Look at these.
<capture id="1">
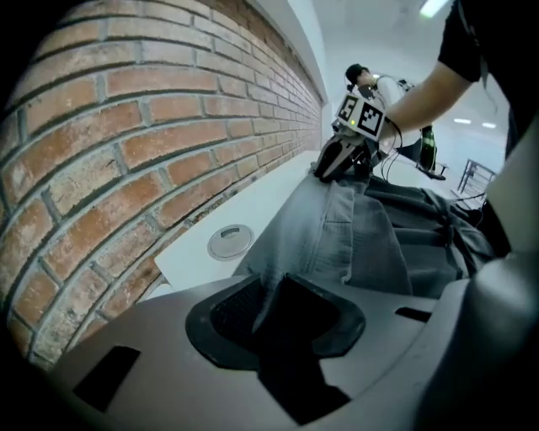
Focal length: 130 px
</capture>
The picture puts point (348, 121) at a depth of 0.183 meters.
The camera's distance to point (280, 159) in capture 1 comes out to 0.604 meters.
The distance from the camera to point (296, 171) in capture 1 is 0.380 meters.
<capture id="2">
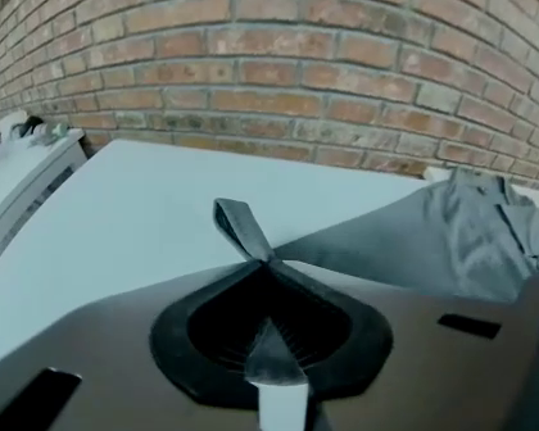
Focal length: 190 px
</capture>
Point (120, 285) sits 0.218 meters from the camera.
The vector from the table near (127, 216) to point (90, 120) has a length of 0.440 meters.
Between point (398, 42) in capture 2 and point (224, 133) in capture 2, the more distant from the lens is point (224, 133) in capture 2.
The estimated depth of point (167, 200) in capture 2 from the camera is 0.307 meters.
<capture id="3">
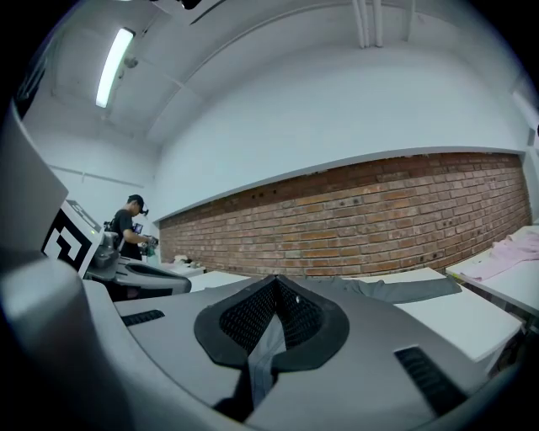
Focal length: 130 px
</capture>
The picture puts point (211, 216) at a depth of 1.238 meters.
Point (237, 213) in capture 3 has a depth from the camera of 1.088 meters.
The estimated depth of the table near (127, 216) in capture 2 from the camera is 0.281 meters.
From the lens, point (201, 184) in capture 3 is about 1.156 meters away.
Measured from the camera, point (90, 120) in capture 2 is 0.411 meters away.
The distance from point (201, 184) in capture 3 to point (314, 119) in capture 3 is 1.159 meters.
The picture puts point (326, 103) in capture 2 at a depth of 0.334 meters.
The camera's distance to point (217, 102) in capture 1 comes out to 0.226 meters.
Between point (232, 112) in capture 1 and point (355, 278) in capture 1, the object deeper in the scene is point (232, 112) in capture 1.
